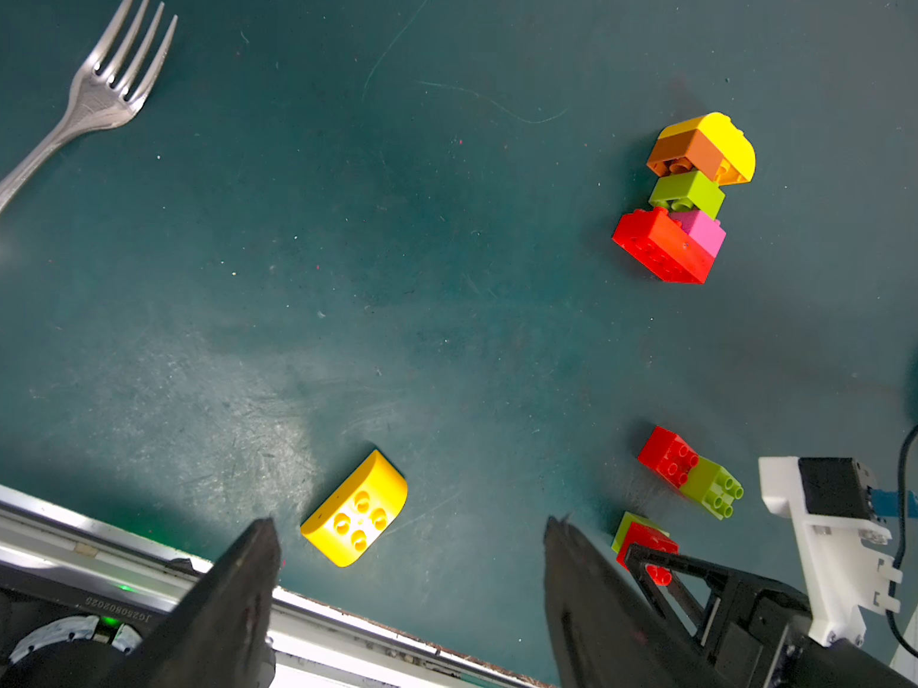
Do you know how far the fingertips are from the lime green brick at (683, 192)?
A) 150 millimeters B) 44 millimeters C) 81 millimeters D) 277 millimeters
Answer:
D
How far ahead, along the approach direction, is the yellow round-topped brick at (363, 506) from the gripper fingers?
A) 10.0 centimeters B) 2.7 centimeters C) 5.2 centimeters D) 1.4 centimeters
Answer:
A
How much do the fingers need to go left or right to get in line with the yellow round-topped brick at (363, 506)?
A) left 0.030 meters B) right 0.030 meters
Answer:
A
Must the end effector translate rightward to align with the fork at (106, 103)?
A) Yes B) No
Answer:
B
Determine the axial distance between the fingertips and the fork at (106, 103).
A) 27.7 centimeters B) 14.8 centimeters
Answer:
B
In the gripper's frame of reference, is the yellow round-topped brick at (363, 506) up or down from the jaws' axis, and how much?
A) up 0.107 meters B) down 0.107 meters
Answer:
B
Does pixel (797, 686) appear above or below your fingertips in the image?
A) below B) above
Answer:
A
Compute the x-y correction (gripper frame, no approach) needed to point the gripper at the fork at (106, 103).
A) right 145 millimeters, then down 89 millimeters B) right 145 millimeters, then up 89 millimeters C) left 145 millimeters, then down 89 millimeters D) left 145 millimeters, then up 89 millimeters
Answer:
D
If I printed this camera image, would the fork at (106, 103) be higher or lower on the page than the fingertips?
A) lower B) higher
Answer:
B
